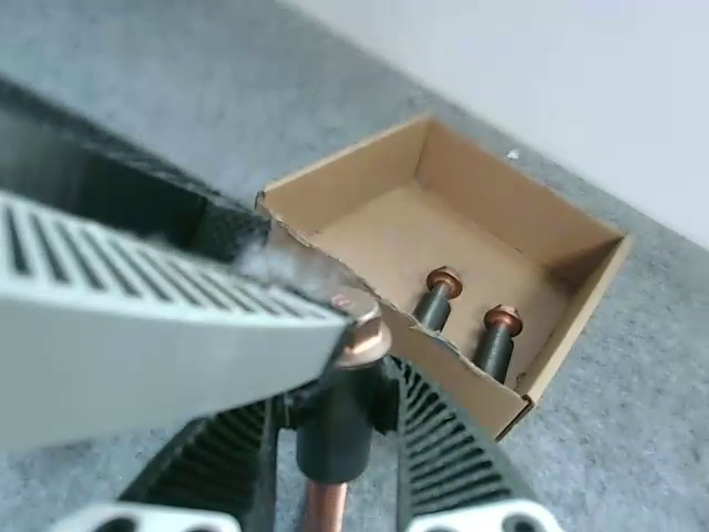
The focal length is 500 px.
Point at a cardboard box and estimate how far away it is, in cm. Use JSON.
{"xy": [410, 202], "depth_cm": 34.8}
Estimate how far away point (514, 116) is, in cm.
46.3
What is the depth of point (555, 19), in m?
0.406
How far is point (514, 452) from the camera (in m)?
0.234
